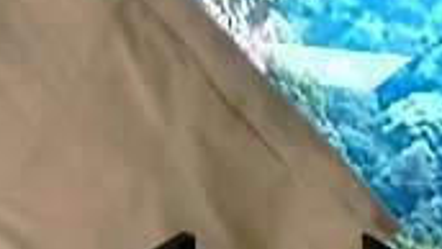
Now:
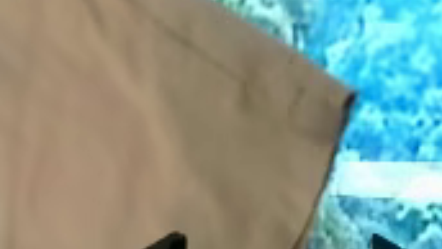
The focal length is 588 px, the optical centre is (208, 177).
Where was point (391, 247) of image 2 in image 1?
on the gripper
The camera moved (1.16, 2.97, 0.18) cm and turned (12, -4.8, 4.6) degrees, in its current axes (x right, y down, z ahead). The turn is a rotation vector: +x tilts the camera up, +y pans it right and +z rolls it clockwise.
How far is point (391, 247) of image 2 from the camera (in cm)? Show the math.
Same point in image 1: it moves with the camera, so can't triangulate
Depth ≈ 15.3 cm
